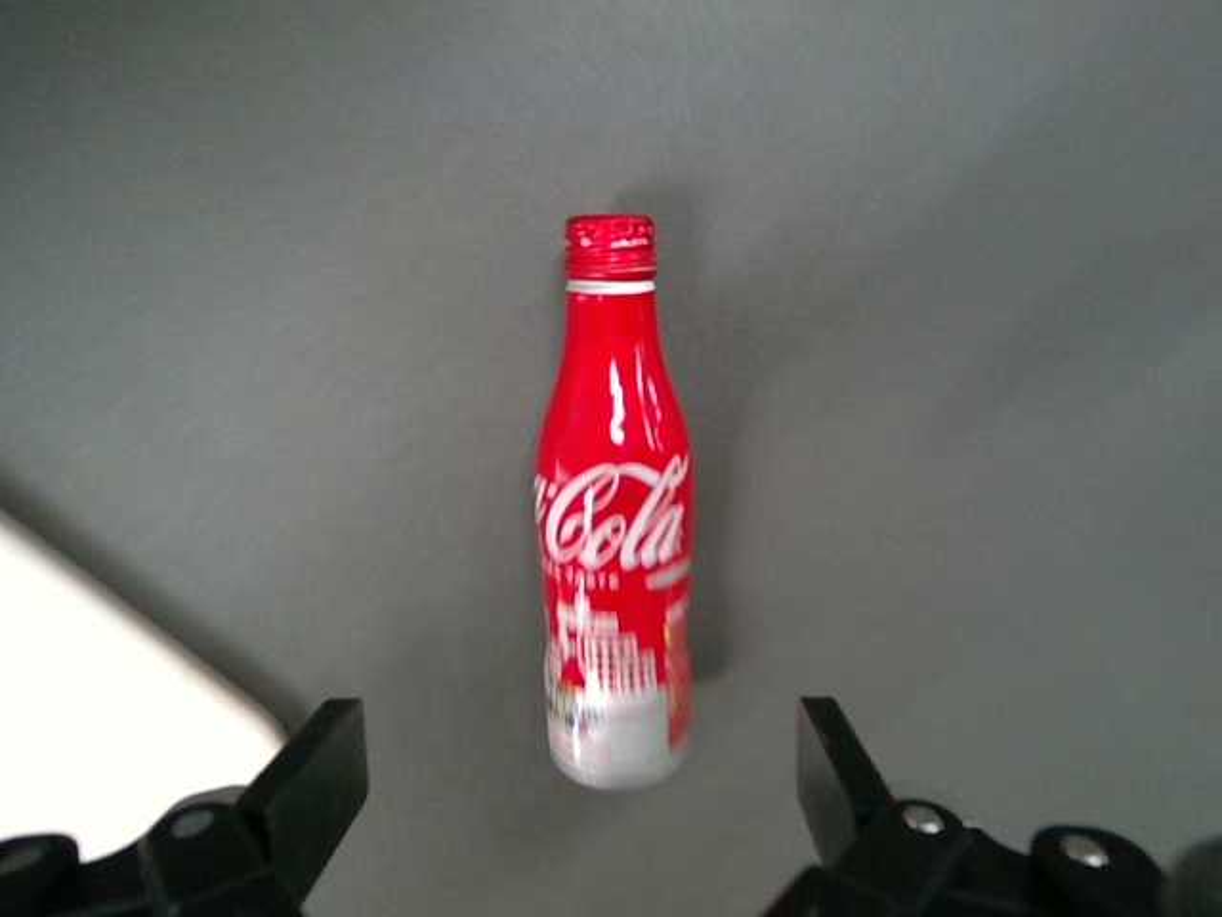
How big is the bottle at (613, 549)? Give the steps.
Physical span ≈ 17.8 cm
Endpoints: (613, 216), (613, 789)
Span in the image = 789 - 216 = 573 px
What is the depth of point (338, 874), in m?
0.307
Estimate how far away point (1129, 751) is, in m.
0.307
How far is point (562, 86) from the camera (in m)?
0.228
